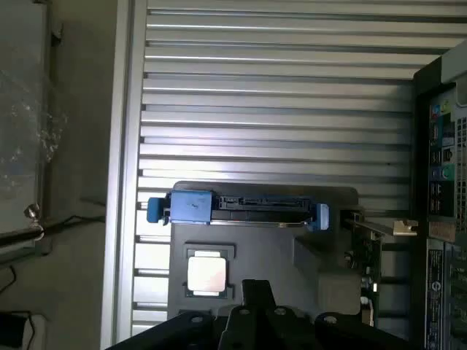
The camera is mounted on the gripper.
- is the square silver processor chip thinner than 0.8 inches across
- no
